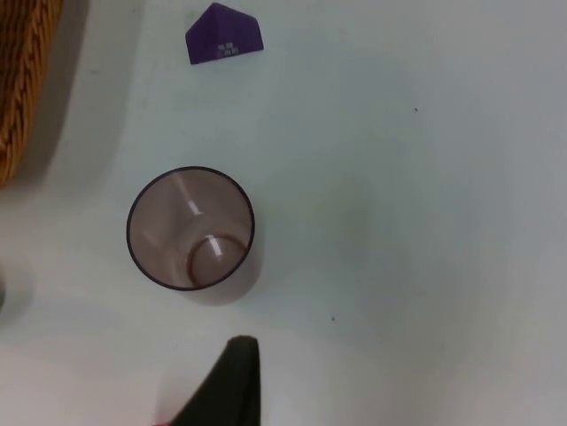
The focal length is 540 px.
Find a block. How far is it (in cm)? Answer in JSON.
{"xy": [226, 36], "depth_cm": 41.8}
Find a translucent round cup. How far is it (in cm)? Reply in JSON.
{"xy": [190, 227], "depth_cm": 37.9}
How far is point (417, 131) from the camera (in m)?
0.413
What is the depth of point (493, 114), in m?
0.415
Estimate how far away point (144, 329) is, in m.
0.376
